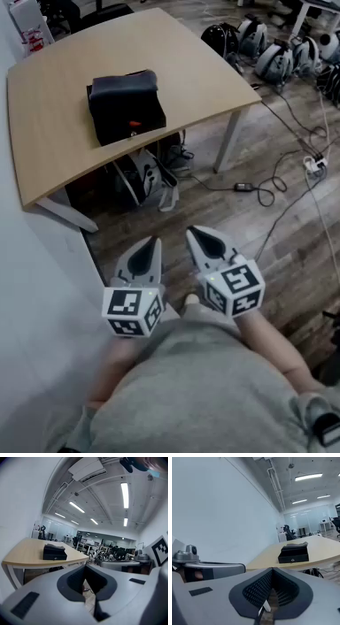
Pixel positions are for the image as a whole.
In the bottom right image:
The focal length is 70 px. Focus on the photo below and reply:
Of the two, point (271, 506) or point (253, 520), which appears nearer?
point (253, 520)

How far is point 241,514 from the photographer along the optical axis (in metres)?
0.89

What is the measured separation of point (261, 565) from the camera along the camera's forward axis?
2.104 ft

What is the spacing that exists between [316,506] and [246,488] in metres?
5.19

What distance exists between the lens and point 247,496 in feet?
3.52

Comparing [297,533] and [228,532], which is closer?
[228,532]

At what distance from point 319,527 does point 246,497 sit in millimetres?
5039

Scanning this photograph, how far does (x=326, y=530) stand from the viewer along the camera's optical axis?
3.18 meters

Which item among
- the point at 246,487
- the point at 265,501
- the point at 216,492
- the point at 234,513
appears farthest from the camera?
the point at 265,501

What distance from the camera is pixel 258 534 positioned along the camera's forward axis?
121.5cm

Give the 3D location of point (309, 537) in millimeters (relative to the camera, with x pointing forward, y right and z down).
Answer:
(985, 940, -35)

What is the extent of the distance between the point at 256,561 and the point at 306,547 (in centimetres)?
54.1

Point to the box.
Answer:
[293,553]

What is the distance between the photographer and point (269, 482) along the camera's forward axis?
252.2cm

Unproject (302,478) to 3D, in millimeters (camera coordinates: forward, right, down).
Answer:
(1662, 1698, -2527)

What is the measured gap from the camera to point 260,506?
5.066ft

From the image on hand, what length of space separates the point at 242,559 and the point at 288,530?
1684 millimetres

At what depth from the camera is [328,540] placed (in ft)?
1.79
